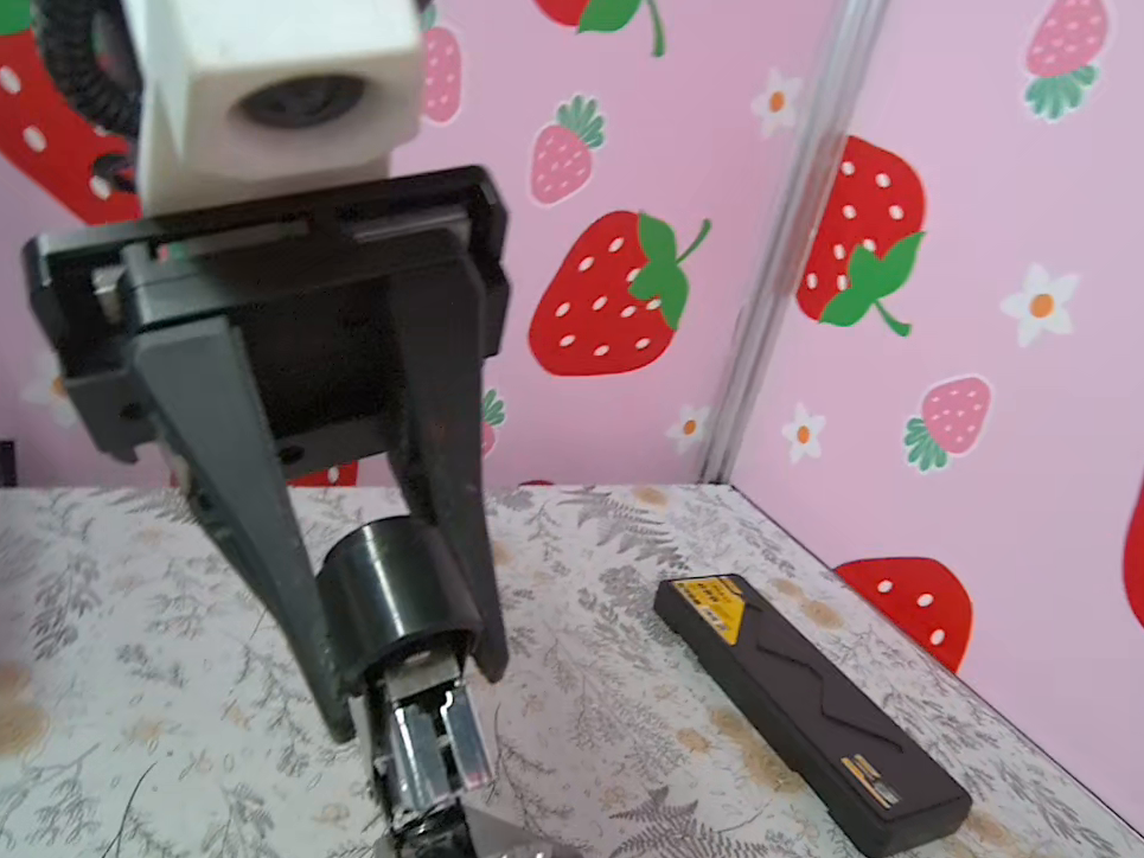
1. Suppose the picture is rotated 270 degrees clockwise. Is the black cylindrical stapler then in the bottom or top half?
Bottom
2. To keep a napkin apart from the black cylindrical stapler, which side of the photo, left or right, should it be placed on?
Right
